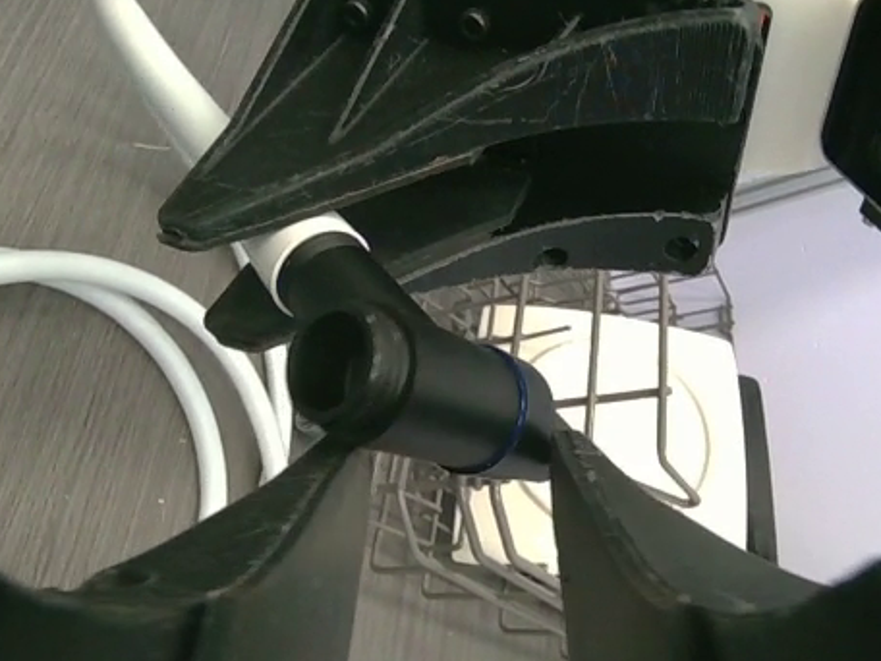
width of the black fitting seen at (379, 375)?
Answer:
Best guess: 0.022 meters.
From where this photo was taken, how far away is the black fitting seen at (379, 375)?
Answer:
Depth: 0.110 meters.
